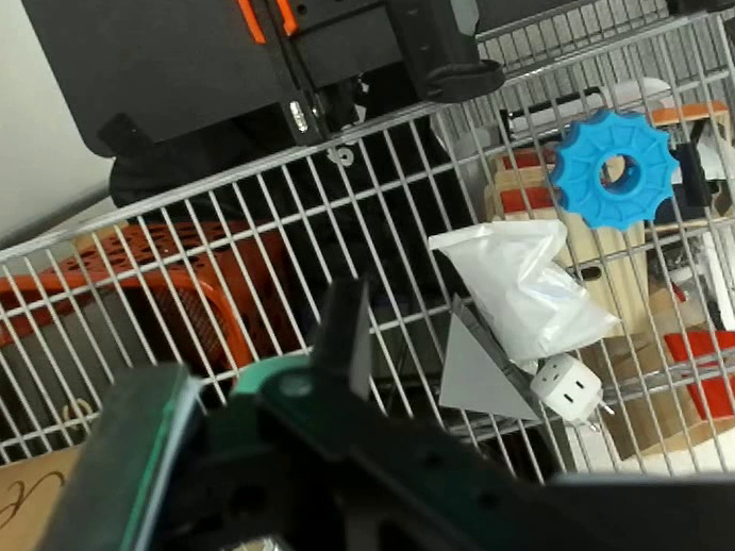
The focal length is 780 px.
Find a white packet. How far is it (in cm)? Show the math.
Location: (545, 317)
Opposite edges: (489, 223), (564, 351)
Size in the image = sqrt((564 - 489)^2 + (351 - 223)^2) = 148 px
Actual size: about 11.3 cm
Distance from the camera = focal length * actual size / size in the image = 780 * 11.3 / 148 = 59.6 cm
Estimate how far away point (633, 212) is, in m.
0.541
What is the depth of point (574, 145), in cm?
52.9
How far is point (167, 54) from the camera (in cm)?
55.6
